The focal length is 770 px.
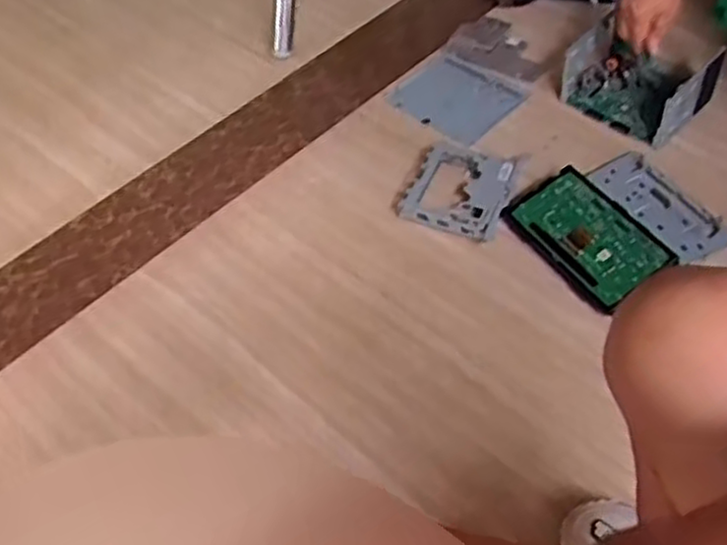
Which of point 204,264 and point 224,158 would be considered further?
point 224,158

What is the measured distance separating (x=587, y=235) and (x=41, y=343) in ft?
2.30

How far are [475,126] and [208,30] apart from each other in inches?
20.10

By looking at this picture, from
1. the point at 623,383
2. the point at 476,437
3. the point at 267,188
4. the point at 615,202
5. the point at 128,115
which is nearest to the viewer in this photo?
the point at 623,383

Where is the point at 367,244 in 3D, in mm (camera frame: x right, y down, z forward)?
(6, -38, 1053)

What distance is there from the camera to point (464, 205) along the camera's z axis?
1032 millimetres

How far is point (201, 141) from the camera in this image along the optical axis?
117.7 cm

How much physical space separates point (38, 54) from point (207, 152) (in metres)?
0.41

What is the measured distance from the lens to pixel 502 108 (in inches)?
45.35

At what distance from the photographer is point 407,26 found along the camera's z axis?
53.10 inches

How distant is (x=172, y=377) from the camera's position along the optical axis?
930 mm

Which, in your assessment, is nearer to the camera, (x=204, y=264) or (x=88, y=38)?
(x=204, y=264)

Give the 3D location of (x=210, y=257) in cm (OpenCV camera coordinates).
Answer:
(-20.7, -2.1, 104.8)

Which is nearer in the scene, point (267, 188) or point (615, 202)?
point (615, 202)

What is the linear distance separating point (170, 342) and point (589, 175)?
0.60 metres

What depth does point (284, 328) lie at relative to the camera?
3.157 feet

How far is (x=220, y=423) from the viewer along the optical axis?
0.89 m

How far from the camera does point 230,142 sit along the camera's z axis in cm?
117.1

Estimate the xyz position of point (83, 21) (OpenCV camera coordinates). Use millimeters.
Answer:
(-496, -445, 1383)

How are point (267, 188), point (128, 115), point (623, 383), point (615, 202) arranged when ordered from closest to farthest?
point (623, 383)
point (615, 202)
point (267, 188)
point (128, 115)

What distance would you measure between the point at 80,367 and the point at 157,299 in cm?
12.7

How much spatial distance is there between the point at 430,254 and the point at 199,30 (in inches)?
24.70

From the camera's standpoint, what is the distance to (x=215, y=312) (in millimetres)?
986
